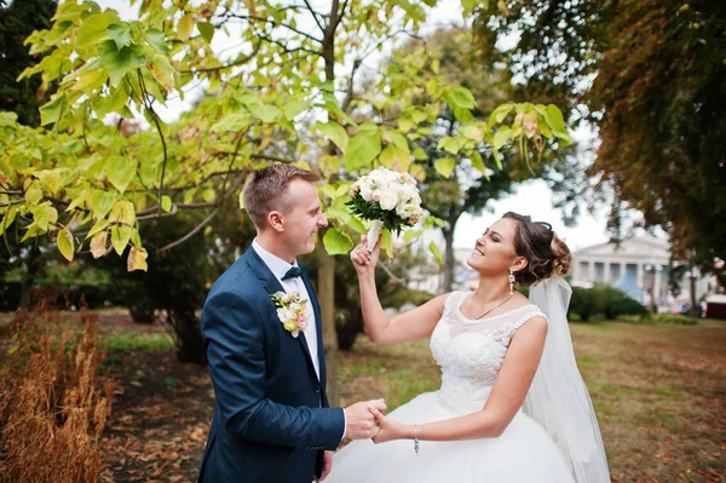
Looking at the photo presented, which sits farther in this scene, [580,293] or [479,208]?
[479,208]

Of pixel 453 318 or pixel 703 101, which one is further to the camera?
pixel 703 101

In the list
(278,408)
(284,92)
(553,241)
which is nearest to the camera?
(278,408)

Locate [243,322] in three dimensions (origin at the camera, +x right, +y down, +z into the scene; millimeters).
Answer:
(-410, 279, 1673)

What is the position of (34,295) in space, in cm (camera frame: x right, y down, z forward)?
(-320, 53, 474)

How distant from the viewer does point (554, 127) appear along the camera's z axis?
2633 millimetres

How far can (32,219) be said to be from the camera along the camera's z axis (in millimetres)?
3176

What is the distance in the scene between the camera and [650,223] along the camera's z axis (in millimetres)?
11109

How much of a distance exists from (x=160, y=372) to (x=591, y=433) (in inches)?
246

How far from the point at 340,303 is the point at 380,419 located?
7.53m

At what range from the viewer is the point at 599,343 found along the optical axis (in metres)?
13.2

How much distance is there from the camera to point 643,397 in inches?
281

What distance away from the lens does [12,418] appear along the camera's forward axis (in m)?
2.77

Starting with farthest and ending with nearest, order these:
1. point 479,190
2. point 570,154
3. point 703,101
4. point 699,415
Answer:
point 479,190
point 570,154
point 699,415
point 703,101

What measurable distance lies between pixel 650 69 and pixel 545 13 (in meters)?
1.28

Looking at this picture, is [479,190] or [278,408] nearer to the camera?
[278,408]

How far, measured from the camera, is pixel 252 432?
1.62 metres

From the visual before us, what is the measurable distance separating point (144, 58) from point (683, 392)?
8.71 m

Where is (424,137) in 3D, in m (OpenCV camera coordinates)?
(0.46, -0.78, 3.62)

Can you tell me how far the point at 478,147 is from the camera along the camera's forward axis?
361 centimetres

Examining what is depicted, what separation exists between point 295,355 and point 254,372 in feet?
0.74

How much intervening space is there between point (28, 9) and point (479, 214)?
22.5 m

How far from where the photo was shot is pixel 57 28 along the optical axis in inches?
100
